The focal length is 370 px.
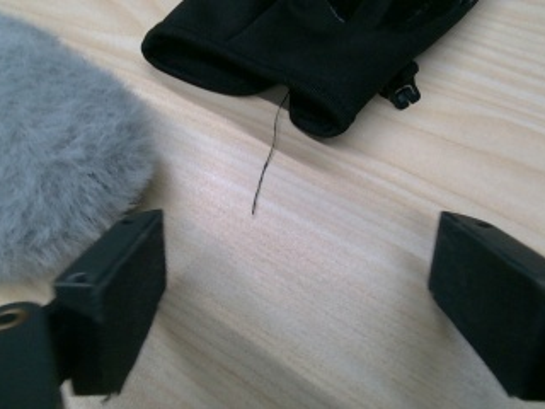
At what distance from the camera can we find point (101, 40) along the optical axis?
15.6 cm

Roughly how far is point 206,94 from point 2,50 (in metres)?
0.065

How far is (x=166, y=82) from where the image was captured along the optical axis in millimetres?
144

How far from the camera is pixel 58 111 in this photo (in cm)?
9.8

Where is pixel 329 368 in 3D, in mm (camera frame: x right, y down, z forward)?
(15, 43, 97)

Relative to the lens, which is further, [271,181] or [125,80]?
[125,80]

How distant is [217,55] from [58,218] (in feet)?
0.255

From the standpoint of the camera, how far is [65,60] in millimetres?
109

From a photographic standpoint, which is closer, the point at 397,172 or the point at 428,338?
the point at 428,338

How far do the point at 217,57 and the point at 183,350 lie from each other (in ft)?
0.324

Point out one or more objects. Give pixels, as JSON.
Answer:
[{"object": "loose black thread", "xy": [269, 157]}]

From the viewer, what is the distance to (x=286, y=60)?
0.399 feet

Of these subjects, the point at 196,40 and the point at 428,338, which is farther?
the point at 196,40

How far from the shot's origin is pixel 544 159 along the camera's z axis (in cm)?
12.9

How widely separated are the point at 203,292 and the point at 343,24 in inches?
4.48

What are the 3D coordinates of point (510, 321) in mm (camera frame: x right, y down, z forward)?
(43, 21, 68)

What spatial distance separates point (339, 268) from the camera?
0.360 feet

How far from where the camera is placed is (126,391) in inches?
3.68
